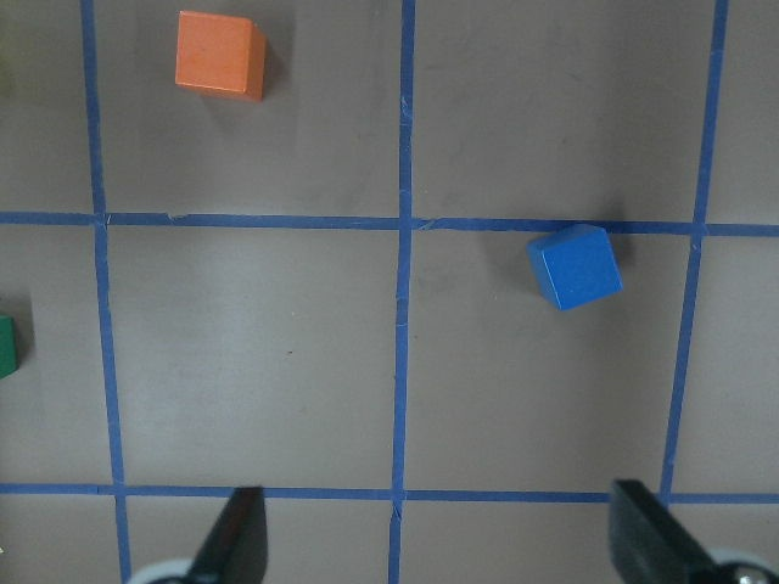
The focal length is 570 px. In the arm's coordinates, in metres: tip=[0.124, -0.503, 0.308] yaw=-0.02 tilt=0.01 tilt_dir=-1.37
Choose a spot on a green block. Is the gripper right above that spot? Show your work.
Green block: pixel (6, 323)
Spot straight below the gripper: (406, 315)
Gap right in the image ≈ -0.328 m
Gap up in the image ≈ 0.003 m
Image right, in the arm's axes = (cos(yaw), sin(yaw)) = (cos(-0.02), sin(-0.02)) = (1.000, -0.020)
Image up, in the arm's axes = (-sin(yaw), cos(yaw)) = (0.020, 1.000)
Move = gap right · image right + gap up · image up = -0.328 · (1.000, -0.020) + 0.003 · (0.020, 1.000) = (-0.328, 0.010) m
New position = tip + move = (0.124, -0.503) + (-0.328, 0.010) = (-0.204, -0.493) m
Distance to move = √((-0.328)² + 0.010²) = 0.328 m
Lined up (within 0.02 m)? 0.328 ≥ 0.02, so no
